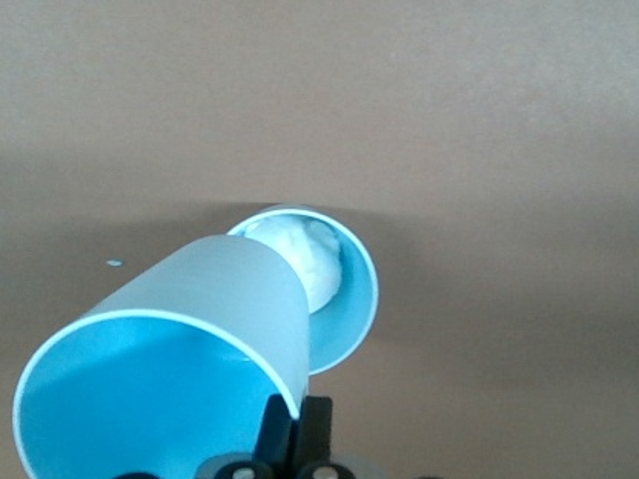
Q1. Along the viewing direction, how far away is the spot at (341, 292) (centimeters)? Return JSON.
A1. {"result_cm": 33.4}

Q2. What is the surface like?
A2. It is a plain, brownish surface.

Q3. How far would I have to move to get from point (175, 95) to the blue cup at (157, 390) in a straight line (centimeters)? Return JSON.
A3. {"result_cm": 16.9}

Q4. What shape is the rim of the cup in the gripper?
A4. round

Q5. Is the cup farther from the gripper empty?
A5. No, there is something white inside it.

